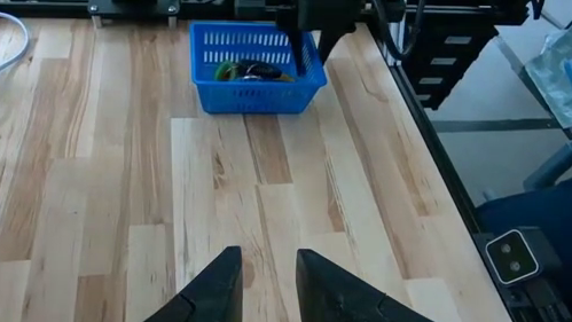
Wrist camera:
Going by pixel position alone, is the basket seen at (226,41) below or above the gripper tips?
above
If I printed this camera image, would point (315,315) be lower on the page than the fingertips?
yes
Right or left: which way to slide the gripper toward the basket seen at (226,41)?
left
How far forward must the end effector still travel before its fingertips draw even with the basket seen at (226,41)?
0.428 m
